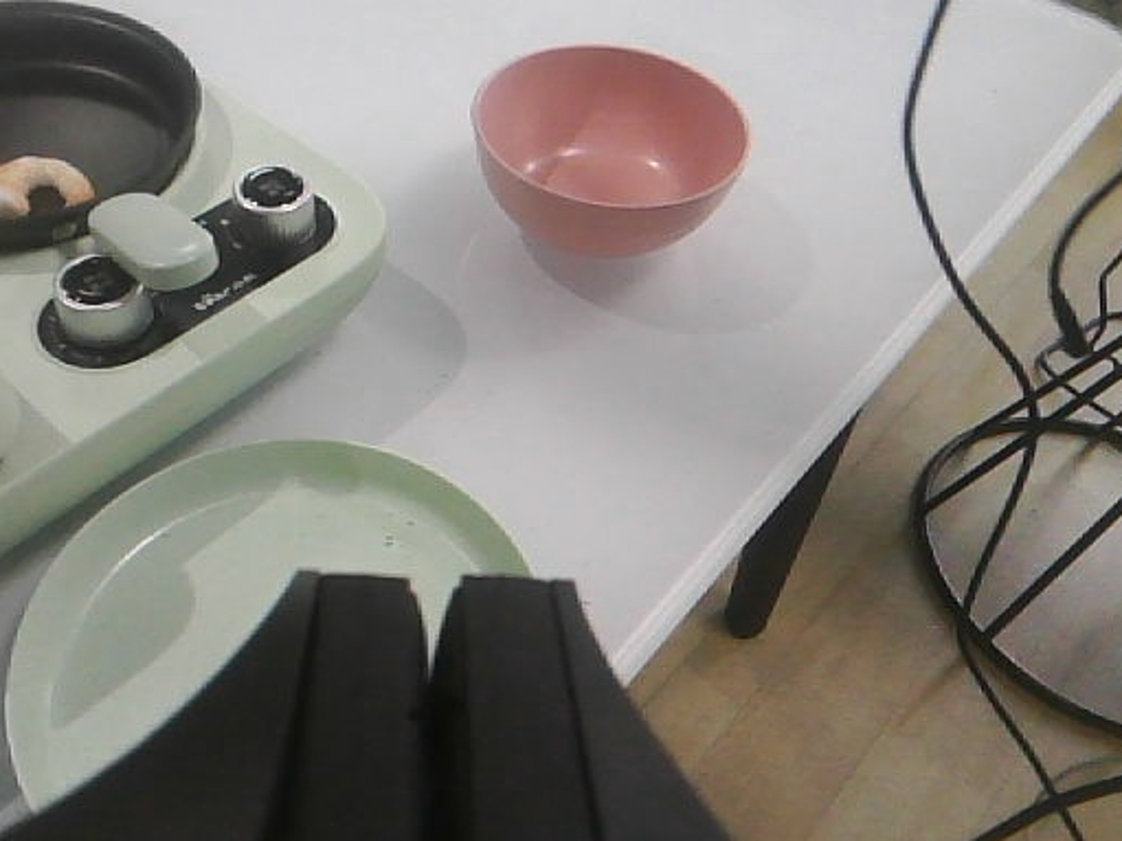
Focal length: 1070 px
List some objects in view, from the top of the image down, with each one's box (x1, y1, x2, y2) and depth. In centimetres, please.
- pink bowl: [472, 46, 751, 257]; 57.6 cm
- light green plate: [4, 441, 527, 808]; 40.7 cm

